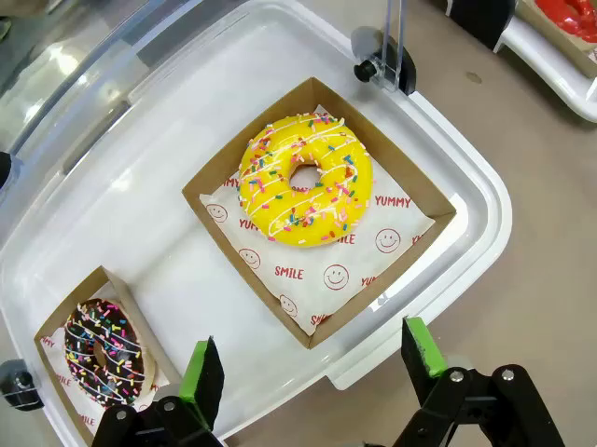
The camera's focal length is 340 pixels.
Q1. Going sideways from the right border of the picture to the sprinkled donut at pixel (98,325), would the path cross the yellow donut at pixel (312,218)'s horizontal position?
A1. yes

Q2. Would shoving the sprinkled donut at pixel (98,325) leftward bring it closer to the middle of the picture?
A2. no

